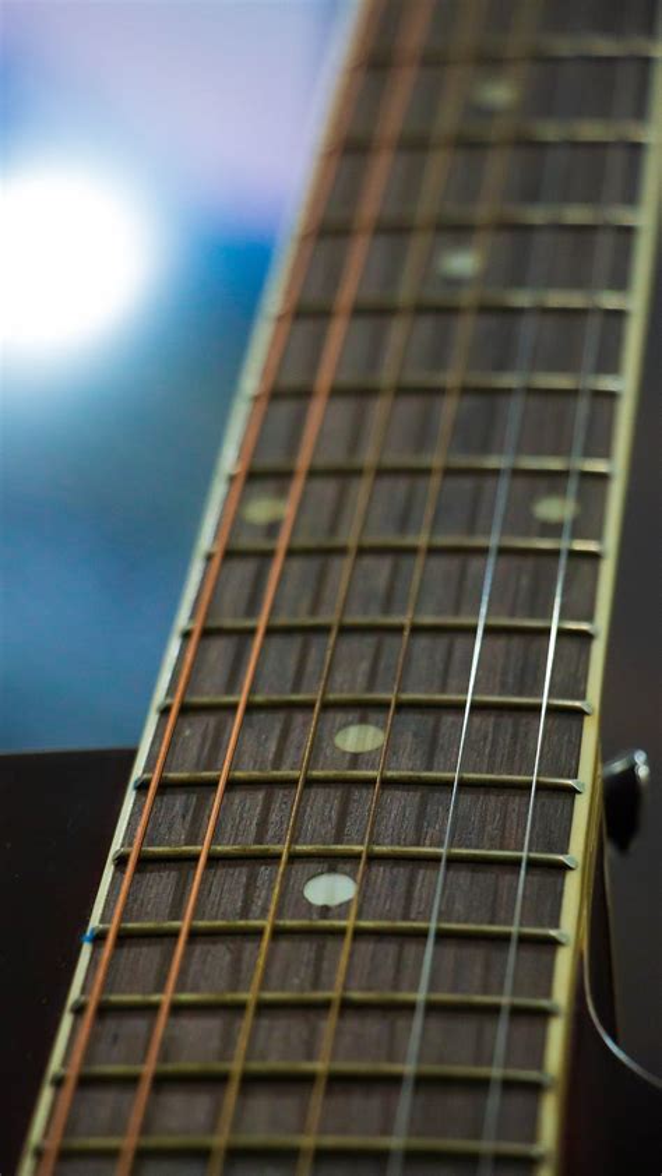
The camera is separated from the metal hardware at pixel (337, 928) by 13.0 inches.
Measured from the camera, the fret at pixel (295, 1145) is 11.9 inches away.
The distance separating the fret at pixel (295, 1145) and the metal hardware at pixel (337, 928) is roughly 1.3 inches.
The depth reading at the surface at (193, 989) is 12.8 inches.
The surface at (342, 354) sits 17.2 inches from the camera.
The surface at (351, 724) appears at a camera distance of 14.2 inches.
